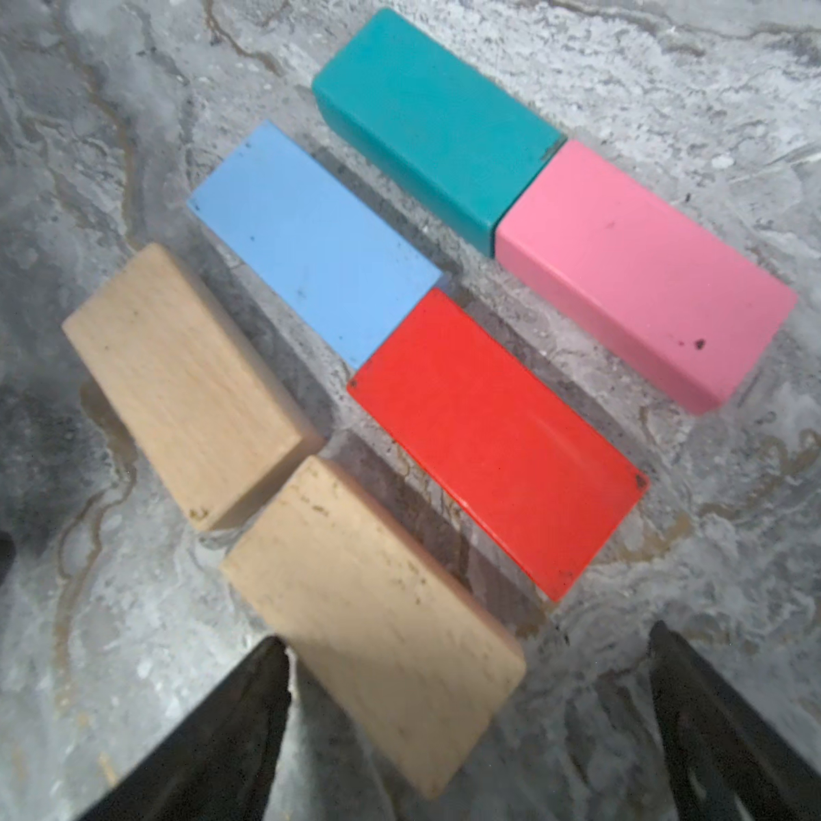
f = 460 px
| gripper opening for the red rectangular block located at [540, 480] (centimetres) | 3 |
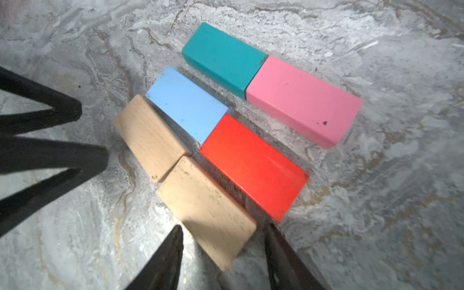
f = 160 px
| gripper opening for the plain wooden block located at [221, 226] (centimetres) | 3 |
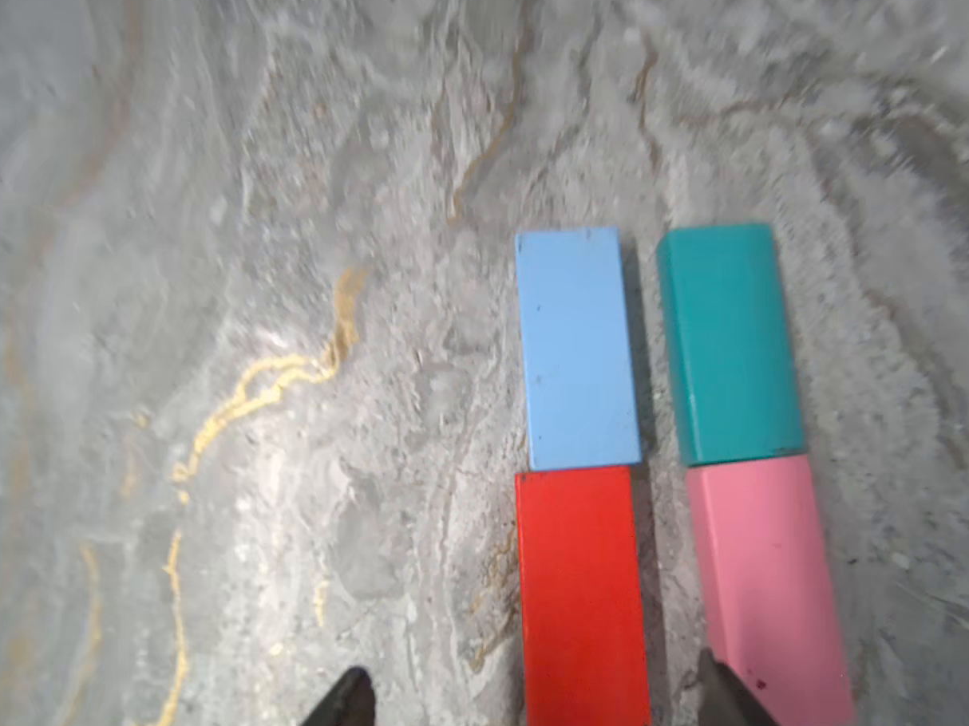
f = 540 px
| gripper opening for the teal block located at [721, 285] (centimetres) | 3 |
